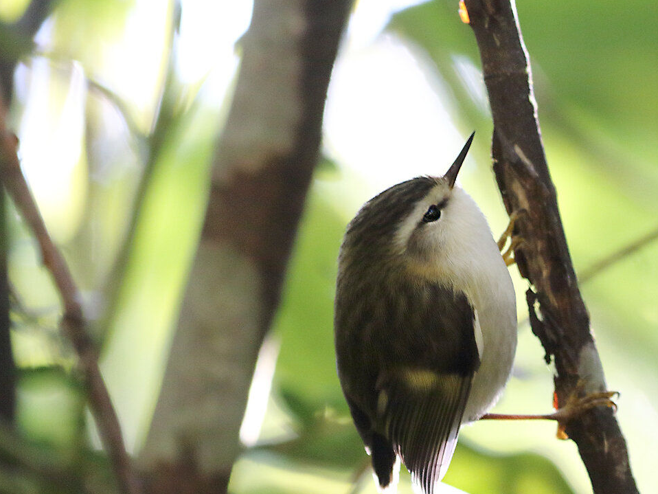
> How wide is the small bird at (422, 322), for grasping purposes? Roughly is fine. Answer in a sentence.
For the small bird at (422, 322), the width is 40 millimetres.
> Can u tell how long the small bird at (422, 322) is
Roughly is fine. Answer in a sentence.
Measured along its longest side, the small bird at (422, 322) is about 80 millimetres.
